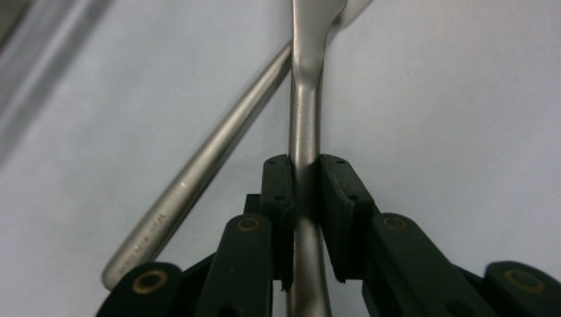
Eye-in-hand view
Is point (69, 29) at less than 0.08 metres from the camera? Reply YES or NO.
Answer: NO
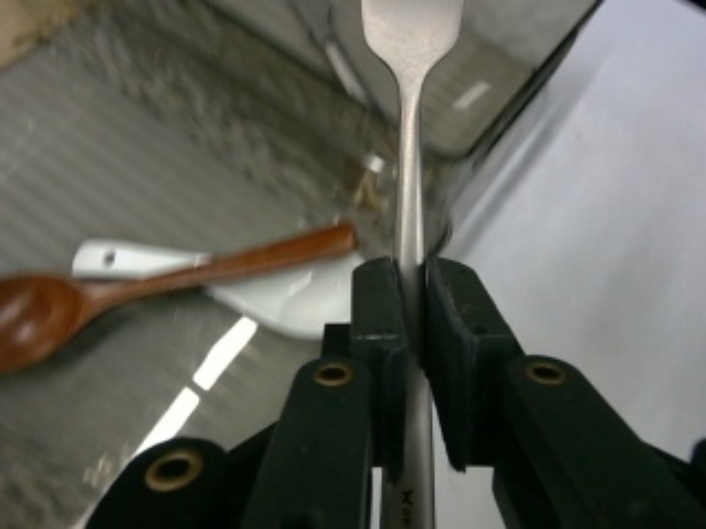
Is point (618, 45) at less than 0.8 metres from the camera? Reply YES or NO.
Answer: YES
